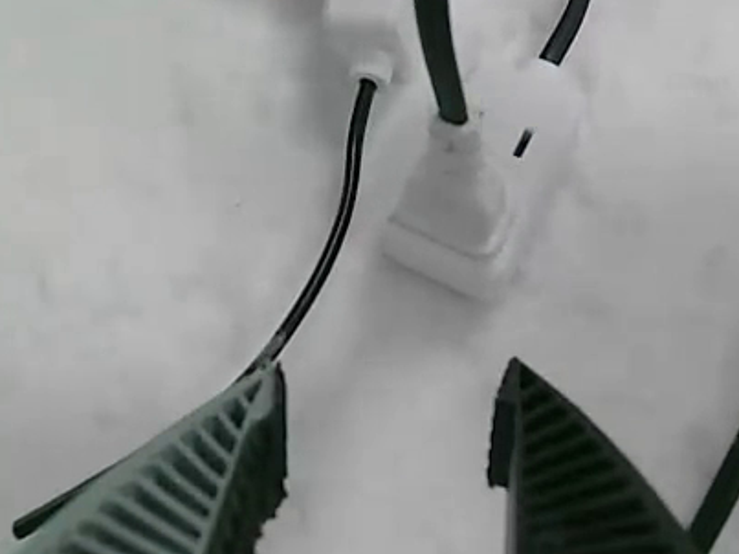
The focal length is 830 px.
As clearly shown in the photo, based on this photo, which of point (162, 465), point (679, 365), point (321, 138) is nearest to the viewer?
point (162, 465)

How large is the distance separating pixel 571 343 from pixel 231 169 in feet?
0.316

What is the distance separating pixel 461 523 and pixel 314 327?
0.182 ft

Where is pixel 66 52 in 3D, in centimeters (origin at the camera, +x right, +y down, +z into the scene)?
(-8.8, -6.5, 23.6)

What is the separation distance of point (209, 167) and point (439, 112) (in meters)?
0.094

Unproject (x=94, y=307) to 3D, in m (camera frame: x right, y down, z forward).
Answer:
(-0.071, 0.008, 0.211)

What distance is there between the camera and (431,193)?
16.9 centimetres

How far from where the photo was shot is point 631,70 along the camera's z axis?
20.6cm

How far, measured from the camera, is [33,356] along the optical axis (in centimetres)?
20.7

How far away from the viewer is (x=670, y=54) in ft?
0.676

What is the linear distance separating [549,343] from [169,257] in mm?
97

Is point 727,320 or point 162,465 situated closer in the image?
point 162,465

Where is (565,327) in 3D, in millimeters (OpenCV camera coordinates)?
(45, 11, 191)

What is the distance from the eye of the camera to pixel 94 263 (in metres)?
0.215

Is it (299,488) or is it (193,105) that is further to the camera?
(193,105)

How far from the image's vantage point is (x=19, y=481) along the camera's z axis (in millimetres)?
188

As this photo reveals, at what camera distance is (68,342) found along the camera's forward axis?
208 millimetres

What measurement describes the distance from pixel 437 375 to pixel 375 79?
0.242ft

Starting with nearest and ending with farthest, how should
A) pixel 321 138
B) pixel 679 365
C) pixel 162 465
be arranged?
pixel 162 465
pixel 679 365
pixel 321 138

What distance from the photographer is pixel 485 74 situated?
199 millimetres

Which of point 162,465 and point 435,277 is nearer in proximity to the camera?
point 162,465

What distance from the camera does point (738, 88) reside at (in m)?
0.201

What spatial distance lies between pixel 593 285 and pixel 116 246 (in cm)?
12.0
